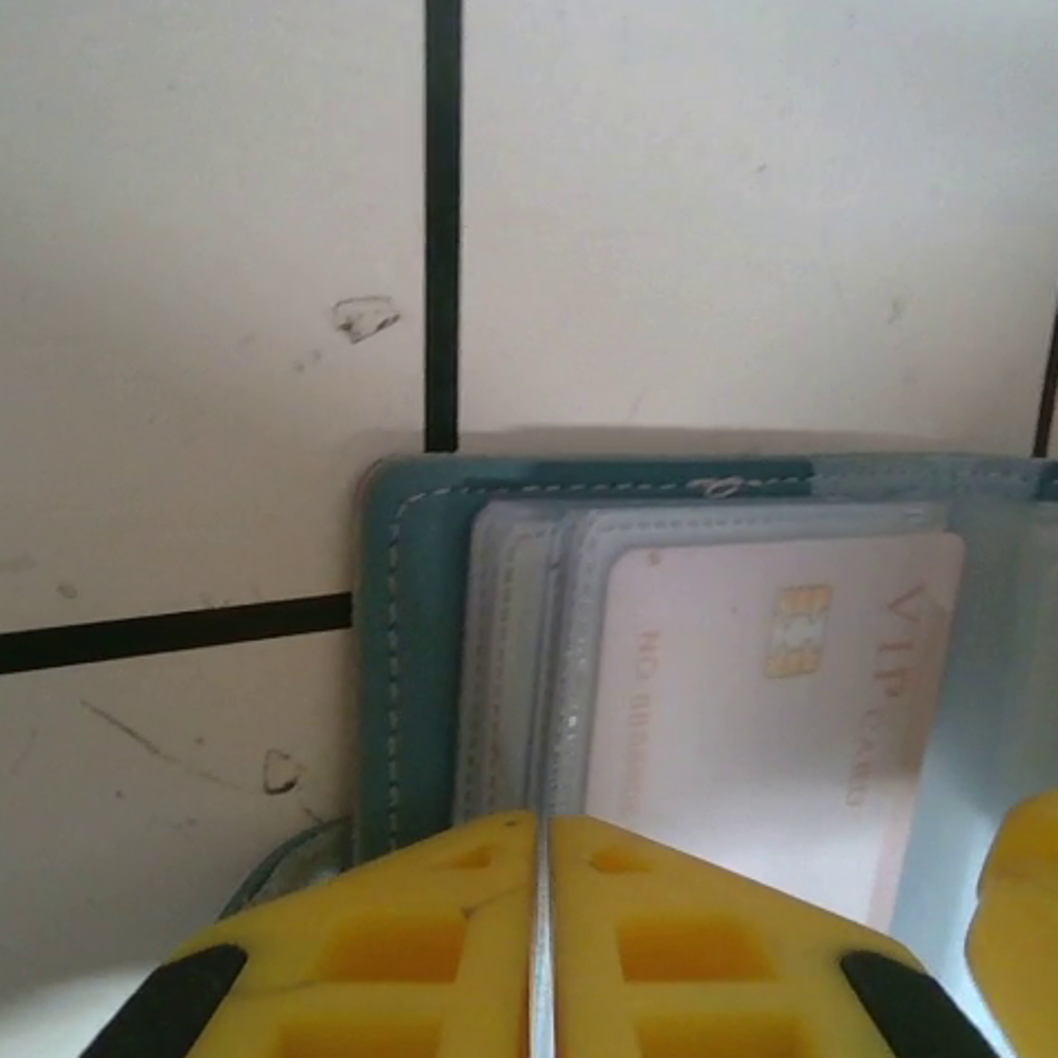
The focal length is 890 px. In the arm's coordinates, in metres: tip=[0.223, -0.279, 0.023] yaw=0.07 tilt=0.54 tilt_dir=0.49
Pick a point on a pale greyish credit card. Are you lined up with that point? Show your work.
Pale greyish credit card: pixel (771, 672)
Where the gripper would land: (513, 821)
Error right in the image: about 0.035 m
Error up in the image: about 0.013 m
Image right, in the arm's axes = (cos(yaw), sin(yaw)) = (cos(0.07), sin(0.07)) = (0.998, 0.070)
Image up, in the arm's axes = (-sin(yaw), cos(yaw)) = (-0.070, 0.998)
Move = error right * image right + error up * image up = 0.035 * (0.998, 0.070) + 0.013 * (-0.070, 0.998) = (0.034, 0.015) m
New position = tip + move = (0.223, -0.279) + (0.034, 0.015) = (0.257, -0.264) m
Length of the move = sqrt(0.034^2 + 0.015^2) = 0.037 m
Lined up (within 0.02 m)? 0.037 >= 0.02, so no
